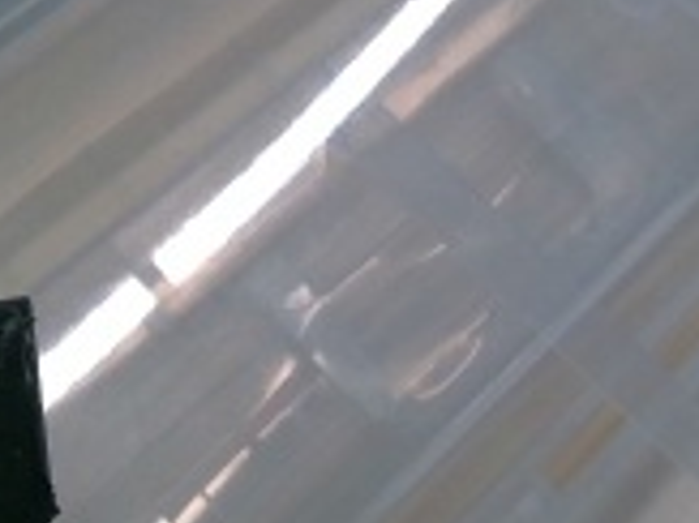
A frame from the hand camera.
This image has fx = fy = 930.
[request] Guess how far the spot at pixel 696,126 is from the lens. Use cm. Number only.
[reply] 32.4
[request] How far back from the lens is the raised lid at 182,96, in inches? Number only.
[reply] 12.7
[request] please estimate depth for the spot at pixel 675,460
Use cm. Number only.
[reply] 28.1
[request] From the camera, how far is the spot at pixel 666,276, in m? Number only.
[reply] 0.303
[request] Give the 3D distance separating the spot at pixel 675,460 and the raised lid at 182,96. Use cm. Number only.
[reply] 20.1
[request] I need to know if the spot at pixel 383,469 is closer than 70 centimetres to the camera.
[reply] Yes
